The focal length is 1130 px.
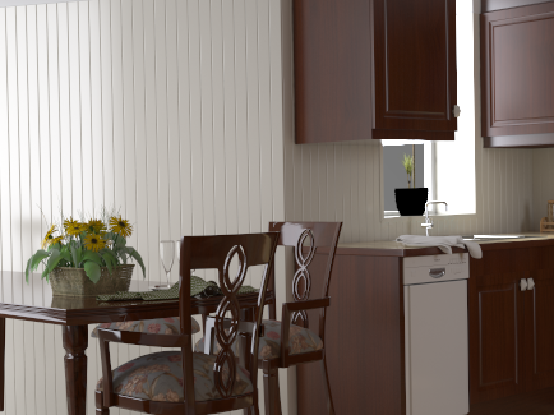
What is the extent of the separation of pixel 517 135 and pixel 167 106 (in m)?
1.84

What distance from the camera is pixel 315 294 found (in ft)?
15.9

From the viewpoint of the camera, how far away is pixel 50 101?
5153mm

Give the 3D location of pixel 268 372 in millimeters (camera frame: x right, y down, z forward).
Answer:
(-28, 532, 3650)

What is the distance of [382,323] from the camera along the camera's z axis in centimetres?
460

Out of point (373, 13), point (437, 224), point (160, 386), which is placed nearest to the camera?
point (160, 386)

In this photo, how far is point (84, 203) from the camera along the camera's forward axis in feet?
16.8

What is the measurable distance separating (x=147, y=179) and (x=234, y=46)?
0.71 m

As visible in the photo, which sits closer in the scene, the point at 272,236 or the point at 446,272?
the point at 272,236

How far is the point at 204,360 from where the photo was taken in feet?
9.97

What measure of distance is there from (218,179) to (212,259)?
2.12 m

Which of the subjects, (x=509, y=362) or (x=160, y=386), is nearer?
(x=160, y=386)

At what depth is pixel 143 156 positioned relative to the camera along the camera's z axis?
199 inches

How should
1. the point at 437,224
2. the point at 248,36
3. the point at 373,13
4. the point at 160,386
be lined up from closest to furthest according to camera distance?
1. the point at 160,386
2. the point at 373,13
3. the point at 248,36
4. the point at 437,224

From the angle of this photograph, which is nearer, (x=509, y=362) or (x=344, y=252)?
(x=344, y=252)

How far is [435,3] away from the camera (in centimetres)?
491

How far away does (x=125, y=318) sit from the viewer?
2926mm

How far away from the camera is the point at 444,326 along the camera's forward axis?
4722 mm

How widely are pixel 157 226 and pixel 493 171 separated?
192cm

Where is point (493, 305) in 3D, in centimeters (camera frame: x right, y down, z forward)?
(93, 43, 497)

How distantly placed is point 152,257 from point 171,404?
220 cm

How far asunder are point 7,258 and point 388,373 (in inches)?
73.9

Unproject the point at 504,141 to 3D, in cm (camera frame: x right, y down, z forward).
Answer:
(114, -33, 582)
